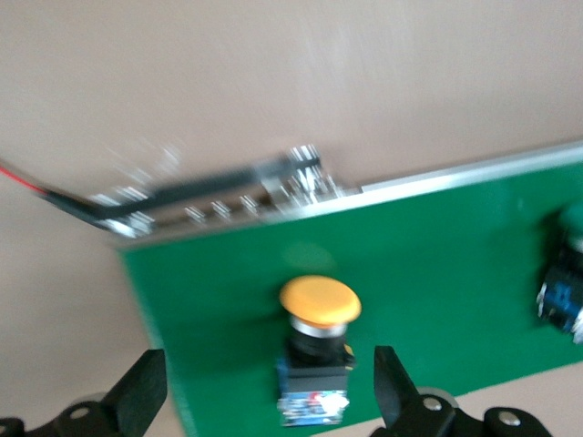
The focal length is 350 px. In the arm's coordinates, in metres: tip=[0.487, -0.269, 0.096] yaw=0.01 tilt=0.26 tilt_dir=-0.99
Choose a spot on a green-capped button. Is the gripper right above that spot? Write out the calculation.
Green-capped button: pixel (563, 282)
Spot straight below the gripper: (266, 312)
Gap right in the picture: about 0.181 m
Gap up in the picture: about 0.006 m
Picture right, in the arm's axes = (cos(yaw), sin(yaw)) = (cos(0.01), sin(0.01)) = (1.000, 0.010)
Picture up, in the arm's axes = (-sin(yaw), cos(yaw)) = (-0.010, 1.000)
Move = gap right * picture right + gap up * picture up = 0.181 * (1.000, 0.010) + 0.006 * (-0.010, 1.000) = (0.181, 0.008) m
Goal = tip + move = (0.487, -0.269) + (0.181, 0.008) = (0.668, -0.261) m
Distance to move = sqrt(0.181^2 + 0.008^2) = 0.181 m
Lined up (within 0.02 m)? 0.181 >= 0.02, so no
